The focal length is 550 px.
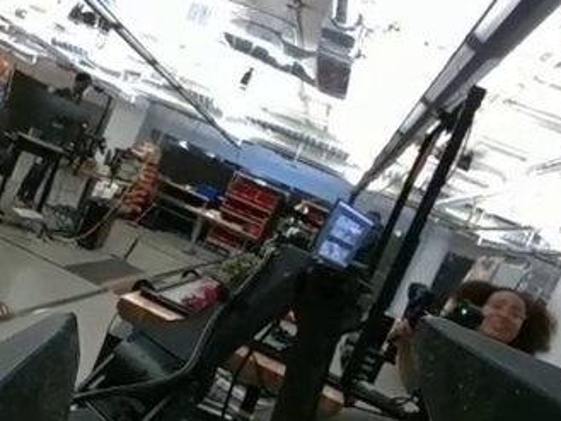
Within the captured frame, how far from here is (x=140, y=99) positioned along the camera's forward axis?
5.557 metres

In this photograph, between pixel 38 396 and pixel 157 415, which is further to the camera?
pixel 157 415

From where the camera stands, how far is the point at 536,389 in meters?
0.078

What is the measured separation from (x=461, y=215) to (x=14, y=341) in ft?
18.333

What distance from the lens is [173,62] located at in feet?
17.942

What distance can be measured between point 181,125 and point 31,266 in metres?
2.133

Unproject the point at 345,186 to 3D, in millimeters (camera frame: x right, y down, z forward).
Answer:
(602, -222, 5476)

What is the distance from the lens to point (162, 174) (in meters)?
5.622

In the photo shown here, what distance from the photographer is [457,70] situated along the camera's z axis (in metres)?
2.940

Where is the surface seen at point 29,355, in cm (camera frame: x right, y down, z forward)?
(-3.8, 2.2, 7.8)

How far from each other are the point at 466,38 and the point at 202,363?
2761 mm

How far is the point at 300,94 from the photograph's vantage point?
549.4 cm

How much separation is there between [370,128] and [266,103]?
3.374 ft

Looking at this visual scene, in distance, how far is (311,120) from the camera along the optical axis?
18.175 feet

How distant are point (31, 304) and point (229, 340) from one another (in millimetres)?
3478

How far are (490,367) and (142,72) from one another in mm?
5730

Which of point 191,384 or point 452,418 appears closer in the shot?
point 452,418

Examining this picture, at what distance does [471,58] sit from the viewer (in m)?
2.747

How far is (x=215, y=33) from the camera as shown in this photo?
540.9 centimetres

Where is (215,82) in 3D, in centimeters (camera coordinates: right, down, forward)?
(-65.4, -125.5, 549.5)
